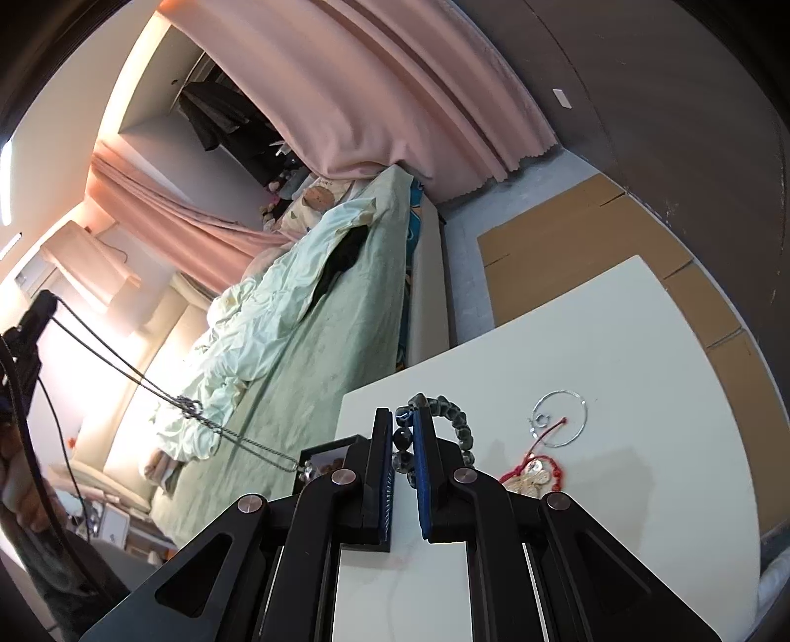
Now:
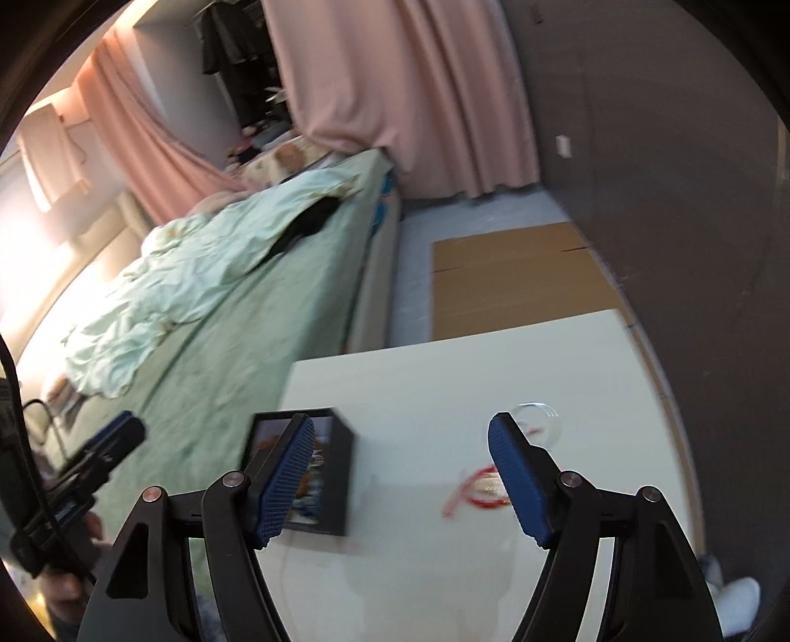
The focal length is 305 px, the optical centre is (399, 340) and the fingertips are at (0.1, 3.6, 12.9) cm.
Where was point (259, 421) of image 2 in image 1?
[309, 456]
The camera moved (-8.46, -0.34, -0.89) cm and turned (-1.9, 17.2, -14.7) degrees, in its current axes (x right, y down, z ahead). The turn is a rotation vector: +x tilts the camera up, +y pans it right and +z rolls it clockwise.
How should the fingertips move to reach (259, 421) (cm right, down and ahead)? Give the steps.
Match in image 1: (309, 456)
Lens distortion: significant, but it mostly cancels in the depth
Without the rotation = (309, 456) rotated by (1.9, -17.2, 14.7) degrees = (167, 419)
Disparity in x = 167 - 259 = -92 px
Pixels from centre = 167 - 399 = -232 px
Depth = (focal length × move right - pixels from centre × move ahead) / disparity = (305 × (-8.46) - (-232) × (-0.89)) / (-92) = (-2580.3 - 206.48) / (-92) = -2786.78 / (-92) = 30.3 cm
Right of the camera ≈ -15.5 cm
Down from the camera ≈ 8.9 cm
Offset = (right, down, depth) - fingertips = (-15.5, 8.9, 30.3) - (0.1, 3.6, 12.9) = (-15.6, 5.3, 17.4) cm
Between the fingers? no
